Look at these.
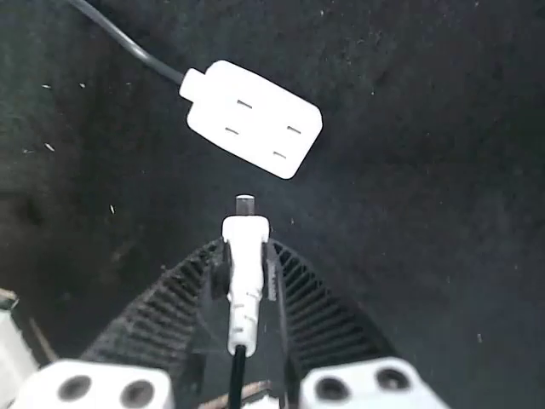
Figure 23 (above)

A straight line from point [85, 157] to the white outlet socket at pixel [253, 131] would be 8.5 cm long.
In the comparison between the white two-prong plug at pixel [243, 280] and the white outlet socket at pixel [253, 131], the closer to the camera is the white two-prong plug.
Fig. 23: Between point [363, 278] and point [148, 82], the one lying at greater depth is point [363, 278].
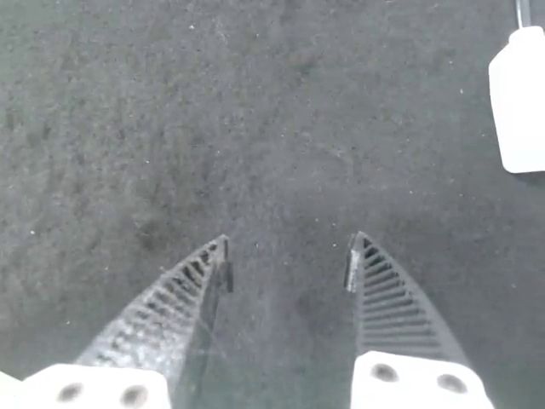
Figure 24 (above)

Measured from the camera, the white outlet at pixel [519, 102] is 14.6 cm away.
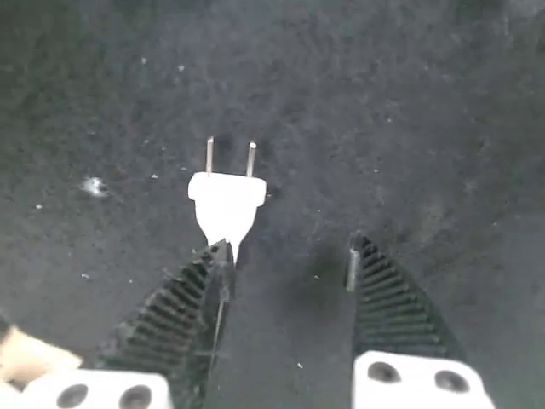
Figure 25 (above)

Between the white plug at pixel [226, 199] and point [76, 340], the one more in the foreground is the white plug at pixel [226, 199].
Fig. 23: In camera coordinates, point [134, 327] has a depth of 8.6 cm.
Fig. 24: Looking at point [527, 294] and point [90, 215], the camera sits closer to point [527, 294].
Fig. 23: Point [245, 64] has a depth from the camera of 15.9 cm.
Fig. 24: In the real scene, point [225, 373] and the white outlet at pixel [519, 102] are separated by 15.2 cm, point to point.
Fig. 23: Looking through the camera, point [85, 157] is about 18.1 cm away.
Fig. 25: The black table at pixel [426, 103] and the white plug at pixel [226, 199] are 7.0 cm apart.
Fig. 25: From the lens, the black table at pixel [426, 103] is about 12.1 cm away.
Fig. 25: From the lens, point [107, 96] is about 11.8 cm away.
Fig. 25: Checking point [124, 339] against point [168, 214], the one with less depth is point [124, 339].
